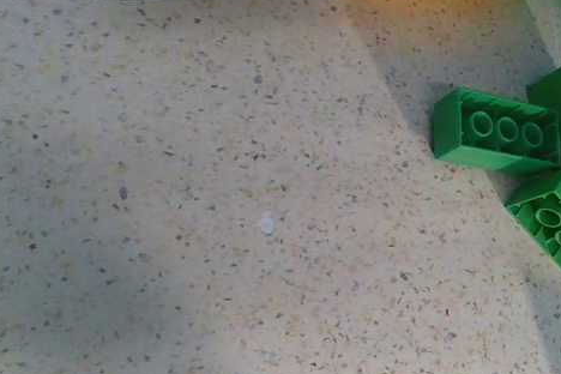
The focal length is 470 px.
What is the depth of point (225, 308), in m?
0.200
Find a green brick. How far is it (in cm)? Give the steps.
Position in the image: (486, 131)
Opposite edges: (433, 120), (559, 145)
Size in the image = √((559 − 433)² + (145 − 120)²) = 128 px
Physical size ≈ 6.8 cm
Depth = focal length × physical size / size in the image = 470 × 6.8 / 128 = 25.0 cm
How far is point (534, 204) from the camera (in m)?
0.251
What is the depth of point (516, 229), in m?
0.254
